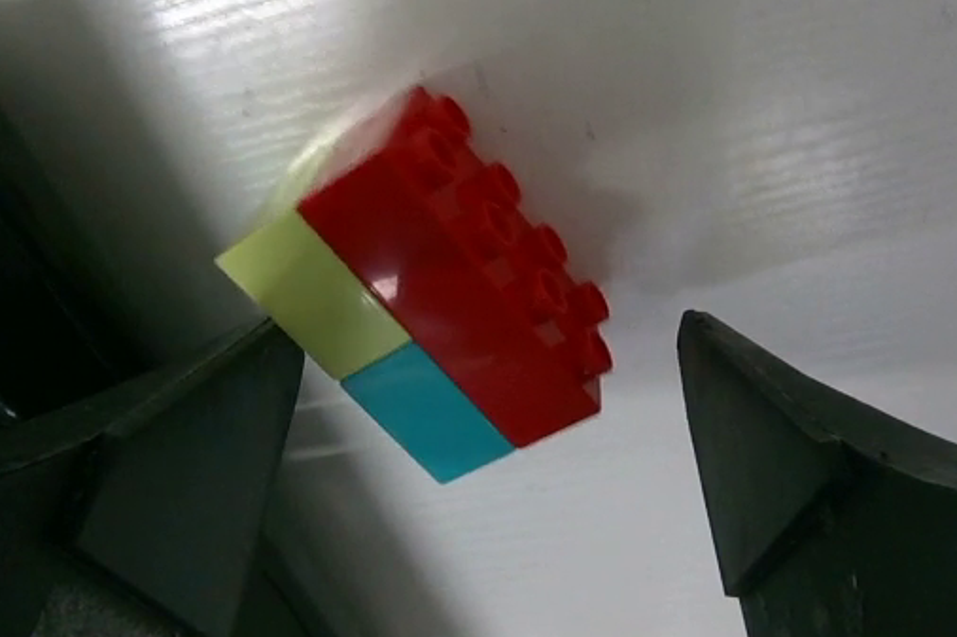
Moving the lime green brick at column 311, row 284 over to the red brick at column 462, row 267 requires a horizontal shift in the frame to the right.
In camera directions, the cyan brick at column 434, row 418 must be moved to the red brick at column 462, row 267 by 0.6 cm to the right, 2.9 cm up and 1.6 cm back.
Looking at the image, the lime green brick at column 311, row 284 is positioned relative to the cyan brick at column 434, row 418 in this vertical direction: up.
